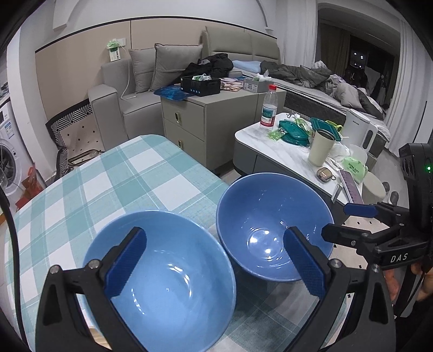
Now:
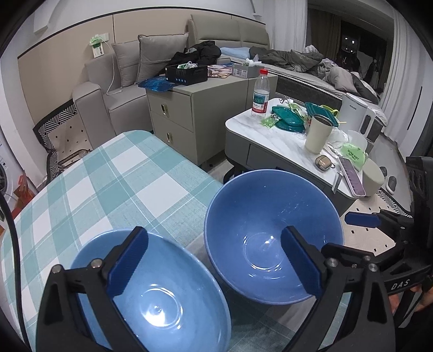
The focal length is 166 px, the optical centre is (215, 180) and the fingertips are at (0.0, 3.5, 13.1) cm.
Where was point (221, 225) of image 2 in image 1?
[229, 219]
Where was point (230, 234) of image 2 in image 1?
[236, 227]
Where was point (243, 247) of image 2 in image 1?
[248, 239]
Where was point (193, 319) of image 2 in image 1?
[199, 301]
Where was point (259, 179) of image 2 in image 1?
[264, 181]
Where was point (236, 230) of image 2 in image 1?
[242, 224]
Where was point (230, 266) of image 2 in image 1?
[238, 253]
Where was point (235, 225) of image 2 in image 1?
[241, 220]
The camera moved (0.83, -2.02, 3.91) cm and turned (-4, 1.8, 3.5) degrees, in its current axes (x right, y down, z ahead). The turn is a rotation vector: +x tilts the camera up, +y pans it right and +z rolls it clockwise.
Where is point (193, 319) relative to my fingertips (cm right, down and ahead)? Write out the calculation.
Same point in image 1: (199, 301)
Lens distortion: too large to triangulate
Depth by eye ~ 12.6 cm
Right of the camera ~ -2.3 cm
Down from the camera ~ 14.4 cm
Offset = (right, down, depth) - fingertips = (-2.3, 14.4, 12.6) - (0.0, 3.5, 13.1) = (-2.3, 10.9, -0.5) cm
Between the fingers? no
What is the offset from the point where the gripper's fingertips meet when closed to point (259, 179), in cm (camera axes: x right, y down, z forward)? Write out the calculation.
Same point in image 1: (264, 181)
Lens distortion: too large to triangulate
Depth by eye ~ 21.7 cm
Right of the camera ~ 5.9 cm
Down from the camera ~ -0.1 cm
Offset = (right, down, depth) - fingertips = (5.9, -0.1, 21.7) - (0.0, 3.5, 13.1) = (5.9, -3.6, 8.6) cm
Between the fingers? no
